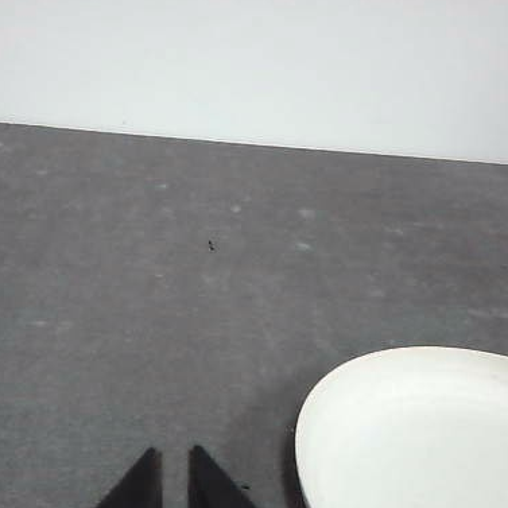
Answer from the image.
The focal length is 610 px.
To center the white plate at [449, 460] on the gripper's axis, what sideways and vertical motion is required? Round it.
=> right by 13 centimeters and down by 10 centimeters
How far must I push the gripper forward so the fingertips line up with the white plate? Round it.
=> 16 centimeters
